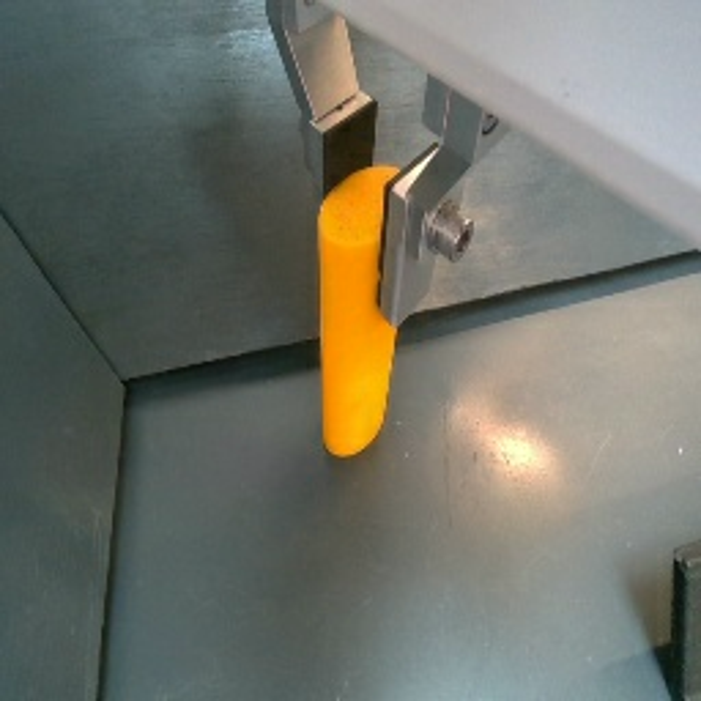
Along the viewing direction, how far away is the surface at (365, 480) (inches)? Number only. 7.8
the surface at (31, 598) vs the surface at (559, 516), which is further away surface at (559, 516)
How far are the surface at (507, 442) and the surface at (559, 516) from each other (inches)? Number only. 1.3
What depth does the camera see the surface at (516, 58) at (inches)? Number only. 2.5
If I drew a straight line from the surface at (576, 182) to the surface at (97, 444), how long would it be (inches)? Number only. 10.5
